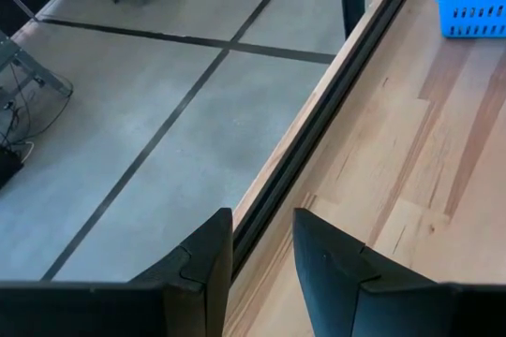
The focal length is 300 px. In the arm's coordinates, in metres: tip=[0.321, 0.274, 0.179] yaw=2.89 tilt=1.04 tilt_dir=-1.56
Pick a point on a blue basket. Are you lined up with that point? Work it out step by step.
Blue basket: pixel (472, 18)
Going straight down, the gripper lands at: (343, 318)
Error right in the image ≈ 0.188 m
Error up in the image ≈ 0.259 m
Image right, in the arm's axes = (cos(yaw), sin(yaw)) = (cos(2.89), sin(2.89)) = (-0.969, 0.249)
Image up, in the arm's axes = (-sin(yaw), cos(yaw)) = (-0.249, -0.969)
Move = error right * image right + error up * image up = 0.188 * (-0.969, 0.249) + 0.259 * (-0.249, -0.969) = (-0.247, -0.204) m
Target = tip + move = (0.321, 0.274) + (-0.247, -0.204) = (0.074, 0.070) m
Distance to move = sqrt((-0.247)^2 + (-0.204)^2) = 0.320 m
Lined up (within 0.02 m)? 0.320 >= 0.02, so no
